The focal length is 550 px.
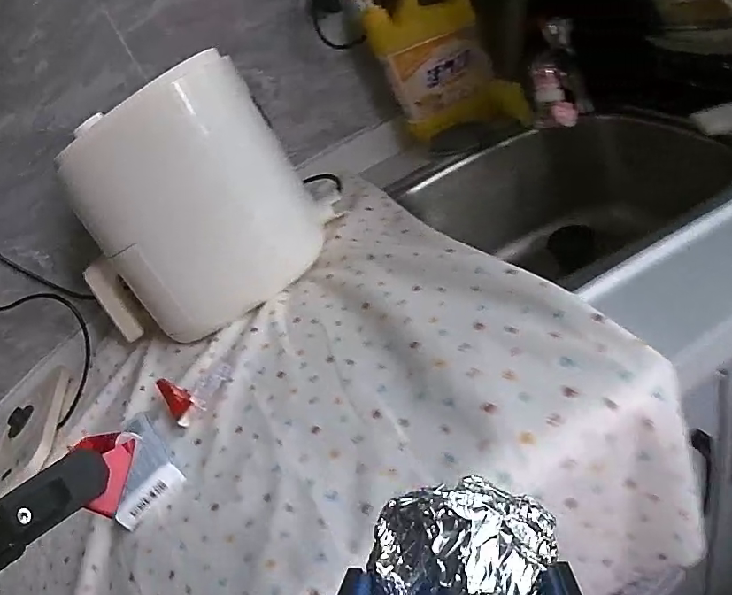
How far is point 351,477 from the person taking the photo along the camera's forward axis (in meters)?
0.306

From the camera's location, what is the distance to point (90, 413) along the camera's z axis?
1.882 ft

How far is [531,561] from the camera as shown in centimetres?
10.1

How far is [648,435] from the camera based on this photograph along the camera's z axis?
0.268 metres

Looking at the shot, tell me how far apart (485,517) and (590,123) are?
599 mm

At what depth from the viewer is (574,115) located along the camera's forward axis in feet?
1.671

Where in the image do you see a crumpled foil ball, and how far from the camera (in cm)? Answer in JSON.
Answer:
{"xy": [466, 572], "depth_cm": 9.8}

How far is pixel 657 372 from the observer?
26.6cm

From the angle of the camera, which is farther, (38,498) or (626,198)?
(626,198)

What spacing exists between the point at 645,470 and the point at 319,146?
1.991 ft

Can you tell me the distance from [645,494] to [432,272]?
23.4 cm

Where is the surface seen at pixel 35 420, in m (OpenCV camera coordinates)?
(-0.443, 0.128, 0.616)

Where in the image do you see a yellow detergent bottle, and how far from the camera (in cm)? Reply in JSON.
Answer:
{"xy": [433, 58], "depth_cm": 66.4}

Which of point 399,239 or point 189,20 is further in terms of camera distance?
point 189,20

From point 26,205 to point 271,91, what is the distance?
14.29 inches

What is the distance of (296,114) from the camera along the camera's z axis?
2.360ft

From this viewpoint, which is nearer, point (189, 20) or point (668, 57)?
point (668, 57)

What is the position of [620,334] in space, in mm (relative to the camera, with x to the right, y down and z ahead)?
(145, 17, 290)

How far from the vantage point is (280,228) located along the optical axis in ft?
1.729

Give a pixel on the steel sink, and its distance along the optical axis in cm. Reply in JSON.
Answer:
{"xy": [570, 187], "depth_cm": 65.7}
